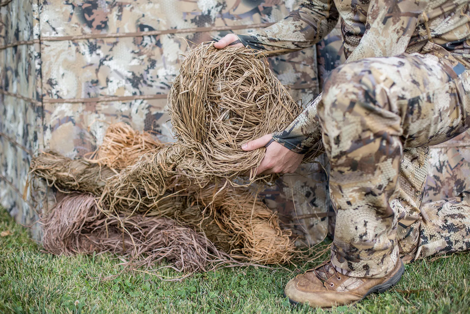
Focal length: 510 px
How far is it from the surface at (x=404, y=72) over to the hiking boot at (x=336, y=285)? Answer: approx. 21.6 inches
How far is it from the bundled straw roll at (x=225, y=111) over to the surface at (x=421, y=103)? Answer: approx. 20.0 inches
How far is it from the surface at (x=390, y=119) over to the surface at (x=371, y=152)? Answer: approx. 3.3 inches
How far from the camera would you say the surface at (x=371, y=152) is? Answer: approx. 45.3 inches
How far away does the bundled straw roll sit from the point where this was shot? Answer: approx. 55.1 inches
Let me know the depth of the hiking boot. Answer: approx. 51.0 inches
